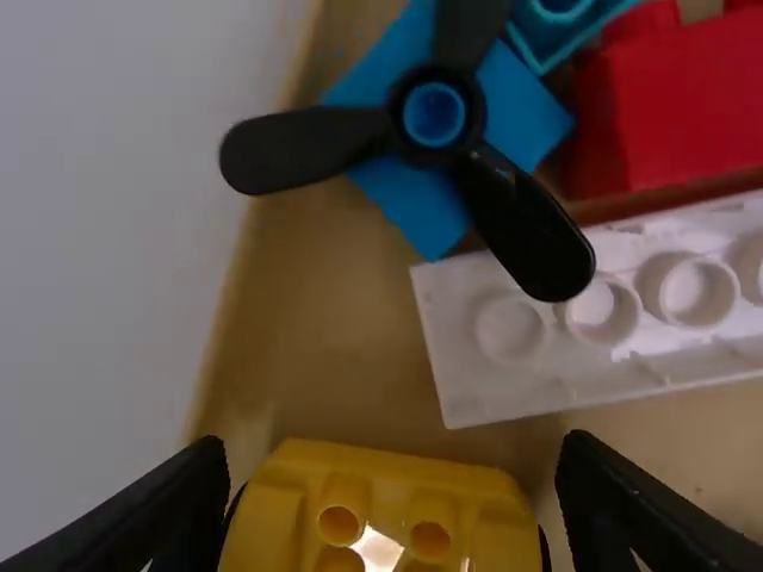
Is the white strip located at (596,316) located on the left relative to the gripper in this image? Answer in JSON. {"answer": false}
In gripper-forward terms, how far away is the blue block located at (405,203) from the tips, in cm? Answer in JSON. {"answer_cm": 0.6}
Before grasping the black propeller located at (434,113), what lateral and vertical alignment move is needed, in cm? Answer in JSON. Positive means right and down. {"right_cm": 0.6, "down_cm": -6.6}
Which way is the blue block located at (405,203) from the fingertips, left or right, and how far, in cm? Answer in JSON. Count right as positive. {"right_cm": 0.2}
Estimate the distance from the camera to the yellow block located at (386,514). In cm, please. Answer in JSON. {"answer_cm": 8.4}
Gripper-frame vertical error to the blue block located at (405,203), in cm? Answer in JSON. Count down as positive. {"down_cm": -5.2}
